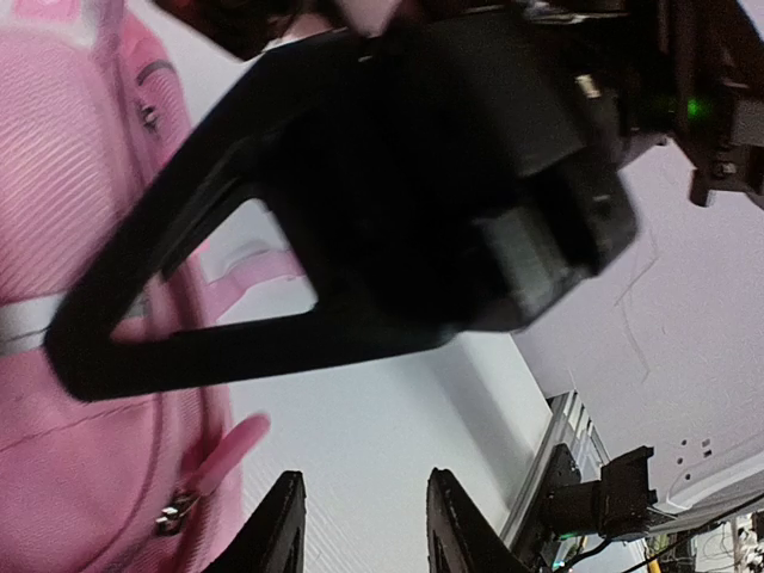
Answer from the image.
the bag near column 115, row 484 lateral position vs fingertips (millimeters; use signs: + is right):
-52
